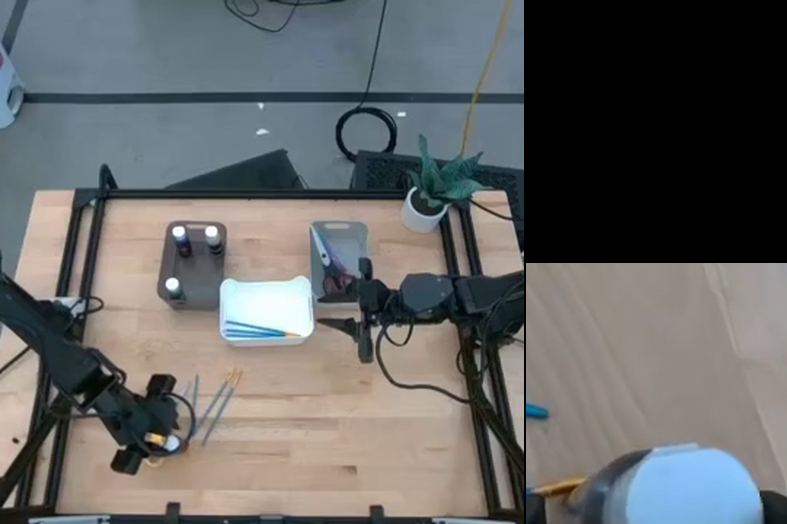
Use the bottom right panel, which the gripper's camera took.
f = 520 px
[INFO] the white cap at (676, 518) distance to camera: 10 cm
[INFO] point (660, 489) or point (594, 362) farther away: point (594, 362)
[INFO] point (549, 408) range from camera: 19 cm
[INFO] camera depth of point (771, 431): 22 cm
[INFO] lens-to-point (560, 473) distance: 19 cm
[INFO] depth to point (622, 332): 21 cm
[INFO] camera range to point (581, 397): 20 cm
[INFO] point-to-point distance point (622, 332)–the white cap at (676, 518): 13 cm
